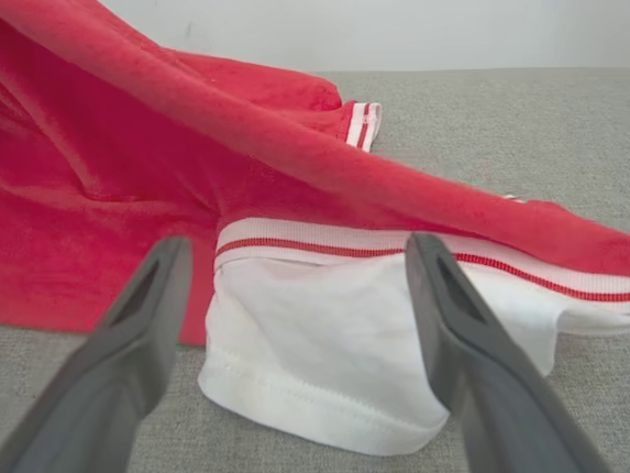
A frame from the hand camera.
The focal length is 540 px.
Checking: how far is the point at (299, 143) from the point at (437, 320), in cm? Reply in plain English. A straight line from the point at (299, 143) to the point at (437, 320) would be 10.1 cm long.
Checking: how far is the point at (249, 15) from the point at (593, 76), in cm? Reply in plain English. A straight line from the point at (249, 15) to the point at (593, 76) would be 36.3 cm long.
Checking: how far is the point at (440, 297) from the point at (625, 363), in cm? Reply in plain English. A straight line from the point at (440, 297) to the point at (625, 363) would be 15.7 cm long.
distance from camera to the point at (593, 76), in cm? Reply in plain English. Seen from the camera, the point at (593, 76) lies at a depth of 46.0 cm.
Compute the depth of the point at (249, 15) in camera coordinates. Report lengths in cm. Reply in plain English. The camera is separated from the point at (249, 15) by 60.8 cm.
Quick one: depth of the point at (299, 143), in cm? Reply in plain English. Along the camera's viewing axis, the point at (299, 143) is 17.6 cm out.
